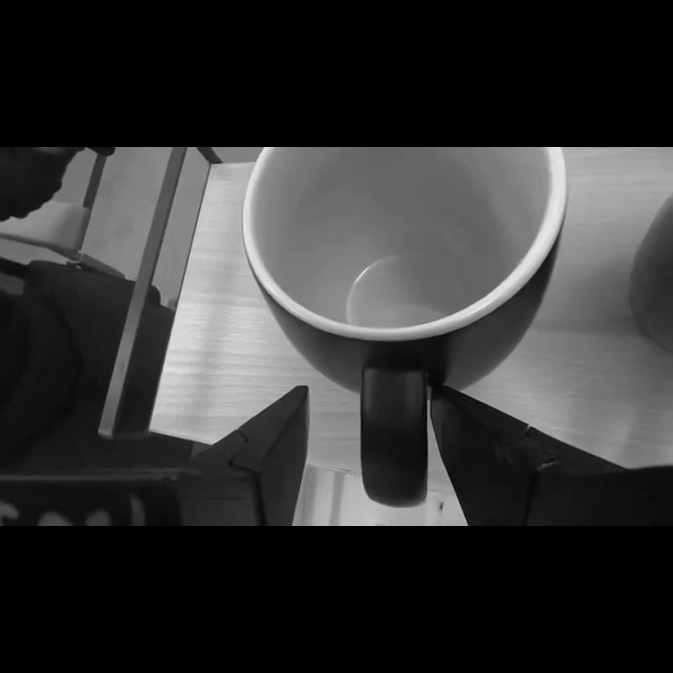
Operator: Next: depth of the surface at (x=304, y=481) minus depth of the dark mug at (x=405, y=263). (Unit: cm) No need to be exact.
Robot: 18
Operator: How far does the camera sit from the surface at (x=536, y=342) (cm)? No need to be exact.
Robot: 17
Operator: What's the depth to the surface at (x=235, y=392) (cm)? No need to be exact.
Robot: 20
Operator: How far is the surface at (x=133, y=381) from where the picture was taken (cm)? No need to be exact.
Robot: 19
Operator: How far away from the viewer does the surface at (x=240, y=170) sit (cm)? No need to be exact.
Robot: 23
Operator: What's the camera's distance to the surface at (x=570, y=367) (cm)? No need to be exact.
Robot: 17
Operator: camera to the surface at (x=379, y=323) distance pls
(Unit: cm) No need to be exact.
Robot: 15
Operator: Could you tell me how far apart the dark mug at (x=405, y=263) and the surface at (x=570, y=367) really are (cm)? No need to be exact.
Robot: 10
